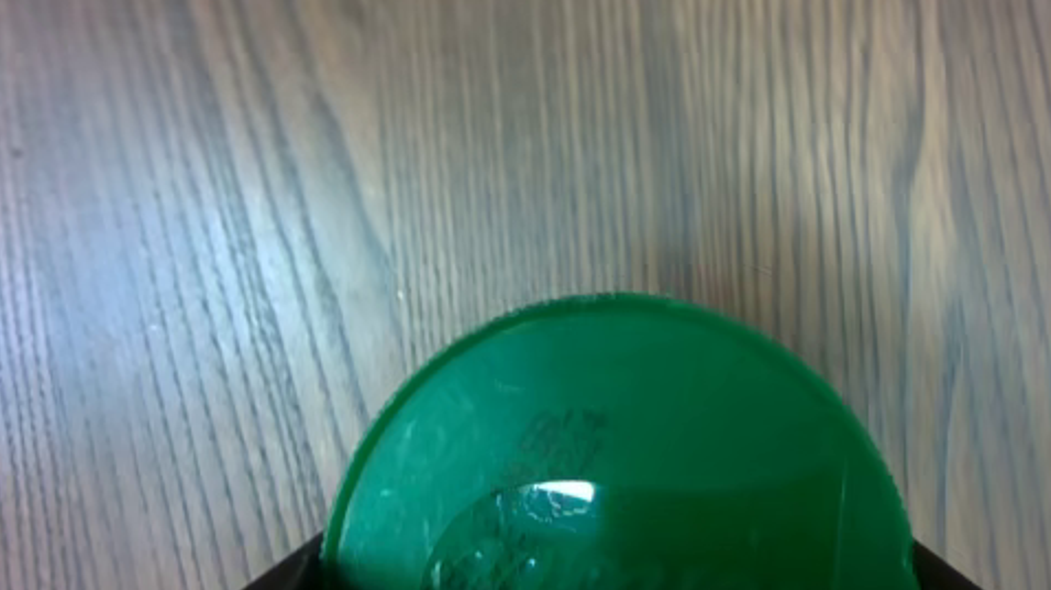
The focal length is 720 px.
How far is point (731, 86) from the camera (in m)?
0.203
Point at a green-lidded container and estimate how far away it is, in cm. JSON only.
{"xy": [618, 525], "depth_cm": 7.4}
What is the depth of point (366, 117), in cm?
21.7
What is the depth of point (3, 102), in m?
0.231
